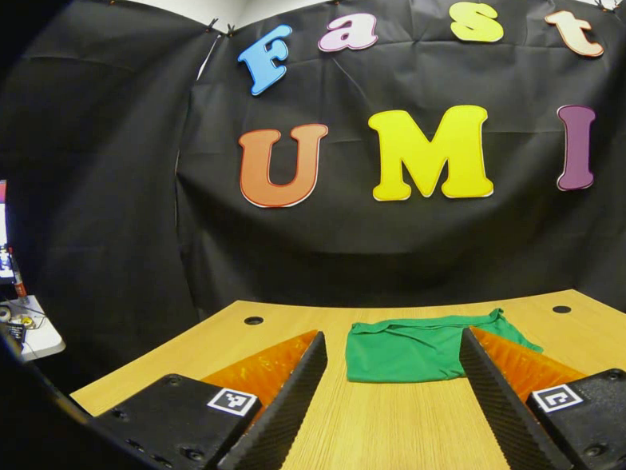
Query: Q: distance between the green shirt at (412,348) and point (415,156)?
Result: 21.6 inches.
Query: How far back from the lens is the green shirt at (412,348)?
Result: 17.8 inches.
Query: Say the depth of point (230,65).
Result: 32.6 inches.
